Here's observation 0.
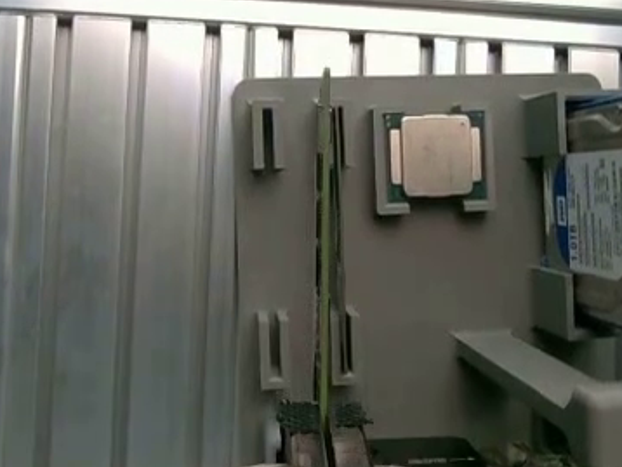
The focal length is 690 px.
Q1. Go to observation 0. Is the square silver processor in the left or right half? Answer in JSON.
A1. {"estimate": "right"}

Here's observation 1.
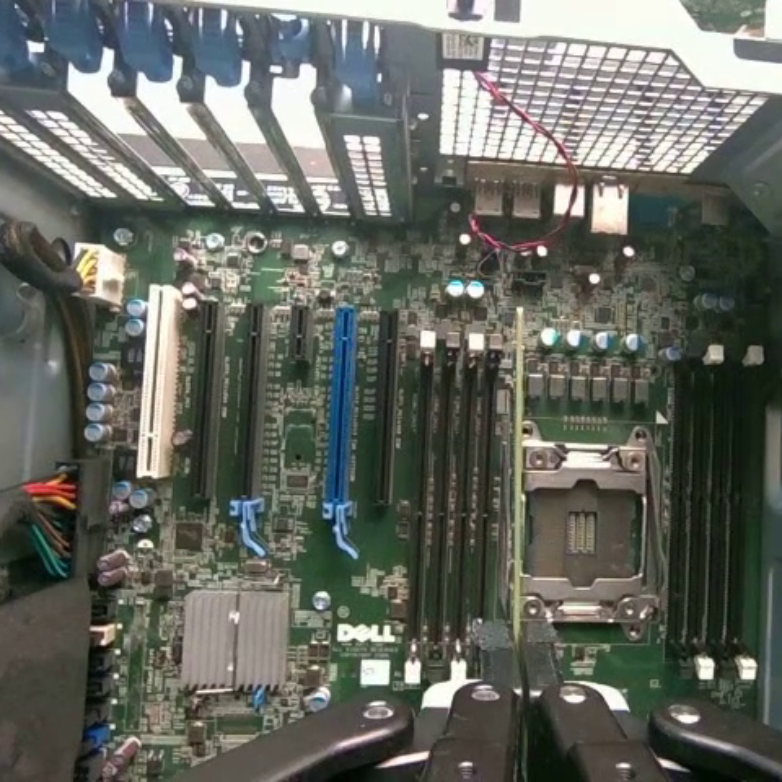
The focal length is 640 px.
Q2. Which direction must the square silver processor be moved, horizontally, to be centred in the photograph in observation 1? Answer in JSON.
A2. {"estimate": "right"}

